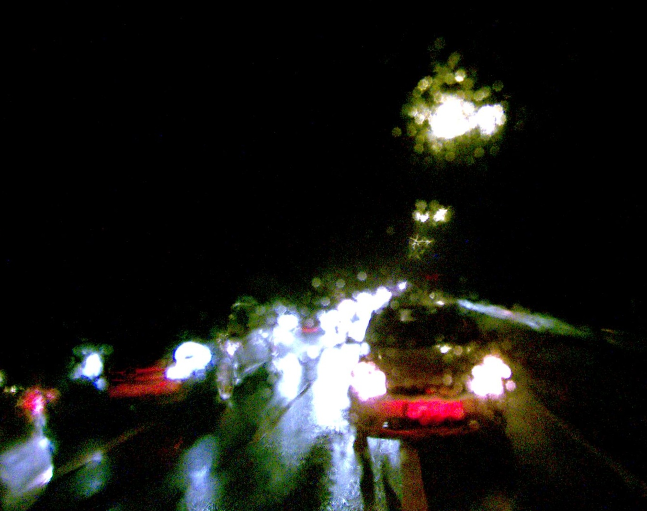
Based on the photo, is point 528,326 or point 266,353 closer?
point 266,353

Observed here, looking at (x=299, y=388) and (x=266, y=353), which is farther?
(x=266, y=353)

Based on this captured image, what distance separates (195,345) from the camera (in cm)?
647

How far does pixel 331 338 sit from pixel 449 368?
377 inches

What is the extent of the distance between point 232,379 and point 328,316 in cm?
763

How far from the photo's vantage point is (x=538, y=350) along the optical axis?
30.7 feet

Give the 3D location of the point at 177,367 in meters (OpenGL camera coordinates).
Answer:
(-1.90, -1.47, -5.96)

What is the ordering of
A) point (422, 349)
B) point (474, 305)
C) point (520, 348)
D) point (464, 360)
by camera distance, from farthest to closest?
1. point (474, 305)
2. point (520, 348)
3. point (422, 349)
4. point (464, 360)

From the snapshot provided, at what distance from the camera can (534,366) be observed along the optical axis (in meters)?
7.93

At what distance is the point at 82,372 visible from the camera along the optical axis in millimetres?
6185

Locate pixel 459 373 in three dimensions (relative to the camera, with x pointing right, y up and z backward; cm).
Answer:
(131, -114, -403)

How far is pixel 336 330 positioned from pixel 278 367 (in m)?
4.53

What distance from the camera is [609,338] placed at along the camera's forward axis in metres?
6.52

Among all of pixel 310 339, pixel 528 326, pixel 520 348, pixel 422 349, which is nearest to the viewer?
pixel 422 349

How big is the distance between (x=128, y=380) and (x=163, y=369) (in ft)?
1.39

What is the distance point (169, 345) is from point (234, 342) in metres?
1.25

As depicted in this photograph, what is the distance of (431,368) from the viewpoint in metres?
4.26

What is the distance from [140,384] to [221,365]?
44.3 inches

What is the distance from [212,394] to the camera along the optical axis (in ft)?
20.4

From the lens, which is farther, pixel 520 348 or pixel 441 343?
pixel 520 348

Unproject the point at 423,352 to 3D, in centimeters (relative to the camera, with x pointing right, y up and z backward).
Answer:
(130, -126, -553)

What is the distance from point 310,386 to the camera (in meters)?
7.88

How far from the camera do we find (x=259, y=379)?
29.3ft
